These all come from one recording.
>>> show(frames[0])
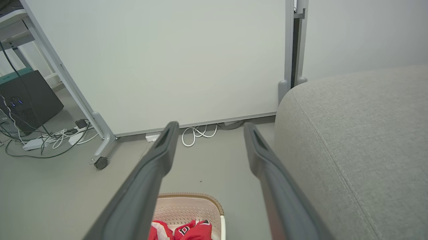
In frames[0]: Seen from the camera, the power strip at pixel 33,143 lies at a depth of 1176 mm.
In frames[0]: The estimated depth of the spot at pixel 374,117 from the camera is 256 mm.
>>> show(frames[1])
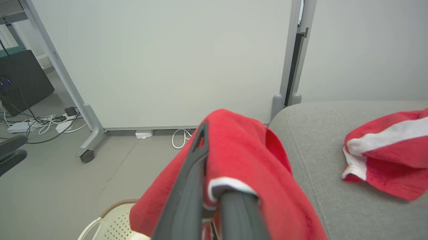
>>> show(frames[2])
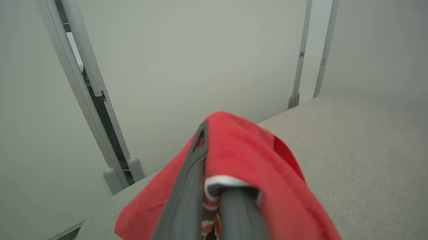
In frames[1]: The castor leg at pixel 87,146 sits 806 mm from the camera.
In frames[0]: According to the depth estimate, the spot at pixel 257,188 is 576 mm from the camera.
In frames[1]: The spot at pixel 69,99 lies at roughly 1495 mm from the camera.
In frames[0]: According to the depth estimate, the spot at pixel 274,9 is 559 mm from the camera.
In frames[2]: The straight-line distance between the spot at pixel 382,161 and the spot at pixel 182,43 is 607 mm.
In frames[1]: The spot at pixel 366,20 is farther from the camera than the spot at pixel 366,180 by 308 mm.
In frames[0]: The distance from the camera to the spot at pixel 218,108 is 802 mm.
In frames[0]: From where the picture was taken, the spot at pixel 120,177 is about 752 mm away.
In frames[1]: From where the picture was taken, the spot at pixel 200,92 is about 735 mm away.
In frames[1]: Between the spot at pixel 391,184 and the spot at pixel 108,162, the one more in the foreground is the spot at pixel 391,184.
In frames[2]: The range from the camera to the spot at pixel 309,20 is 856 mm.
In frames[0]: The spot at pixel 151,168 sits 72 mm from the camera.
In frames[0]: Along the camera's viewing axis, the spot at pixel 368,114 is 265 mm out.
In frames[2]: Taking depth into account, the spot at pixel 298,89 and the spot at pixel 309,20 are 402 mm apart.
